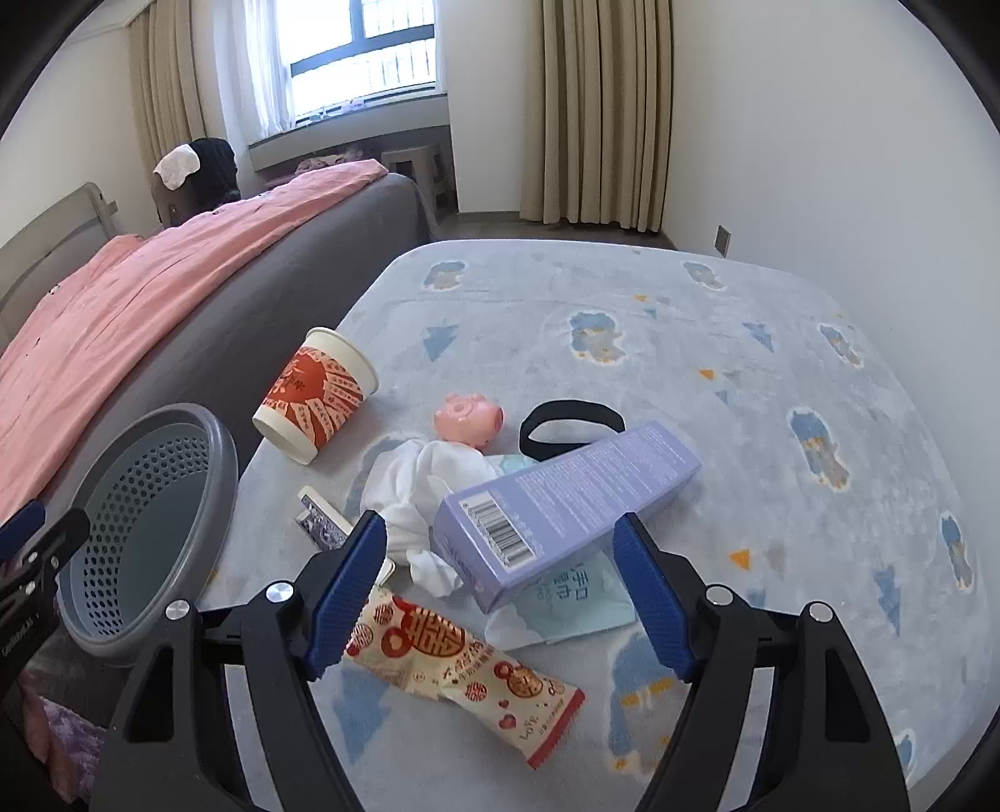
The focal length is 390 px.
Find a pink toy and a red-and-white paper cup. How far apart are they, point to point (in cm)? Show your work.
Pink toy: pixel (470, 421), depth ≈ 24.3 cm
Red-and-white paper cup: pixel (328, 379), depth ≈ 24.1 cm
Offset in the image plane ≈ 10.1 cm
Depth offset = 24.3 − 24.1 = 0.2 cm
Straight-line distance = √(offset in the image plane² + depth offset²) = √(10.1² + 0.2²) = 10.1 cm
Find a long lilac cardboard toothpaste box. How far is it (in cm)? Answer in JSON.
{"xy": [501, 531], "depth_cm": 14.0}
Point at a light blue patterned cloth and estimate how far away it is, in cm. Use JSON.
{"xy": [824, 491], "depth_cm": 21.1}
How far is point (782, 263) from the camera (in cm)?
71.7
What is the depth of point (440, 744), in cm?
13.3
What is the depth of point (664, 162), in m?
1.389
